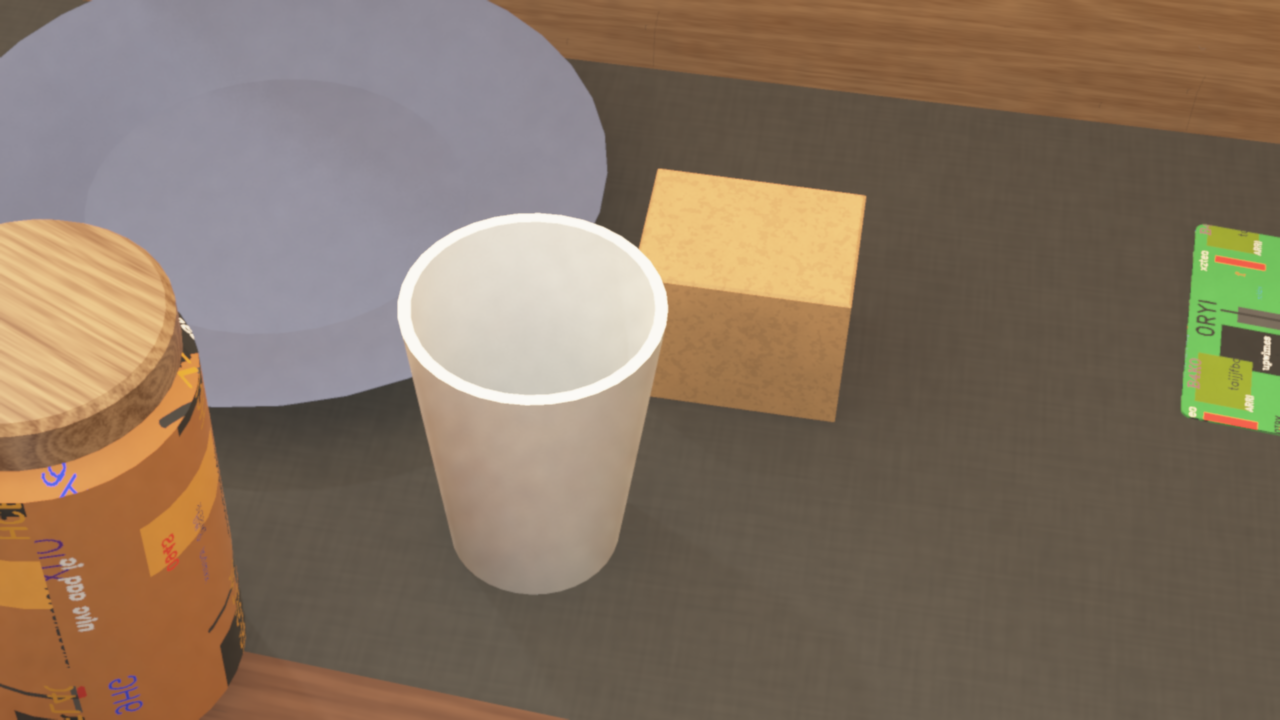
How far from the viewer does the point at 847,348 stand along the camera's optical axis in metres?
0.638

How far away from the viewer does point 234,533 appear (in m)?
0.582

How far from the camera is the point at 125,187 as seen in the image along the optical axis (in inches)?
26.43

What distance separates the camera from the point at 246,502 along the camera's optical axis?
1.934 ft

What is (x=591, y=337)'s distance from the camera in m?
0.563

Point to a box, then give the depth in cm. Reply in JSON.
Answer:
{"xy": [753, 291], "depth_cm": 58.4}

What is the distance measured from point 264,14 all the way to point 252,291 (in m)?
0.125

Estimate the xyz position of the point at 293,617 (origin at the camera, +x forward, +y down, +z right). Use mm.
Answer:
(563, 69, -93)

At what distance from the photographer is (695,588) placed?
1.882 feet

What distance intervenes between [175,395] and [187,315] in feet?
0.560

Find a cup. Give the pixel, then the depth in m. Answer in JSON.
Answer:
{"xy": [533, 337], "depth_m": 0.569}

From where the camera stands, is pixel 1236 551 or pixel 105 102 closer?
pixel 1236 551

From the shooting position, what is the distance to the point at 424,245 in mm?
657

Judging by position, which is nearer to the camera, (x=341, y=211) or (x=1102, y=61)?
(x=341, y=211)

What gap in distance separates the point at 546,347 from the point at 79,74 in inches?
8.70

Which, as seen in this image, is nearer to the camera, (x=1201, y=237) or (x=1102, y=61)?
(x=1201, y=237)

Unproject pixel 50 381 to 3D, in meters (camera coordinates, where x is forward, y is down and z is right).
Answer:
(0.446, 0.005, -0.125)

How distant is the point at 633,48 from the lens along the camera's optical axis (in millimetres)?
789

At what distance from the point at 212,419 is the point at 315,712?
4.31 inches
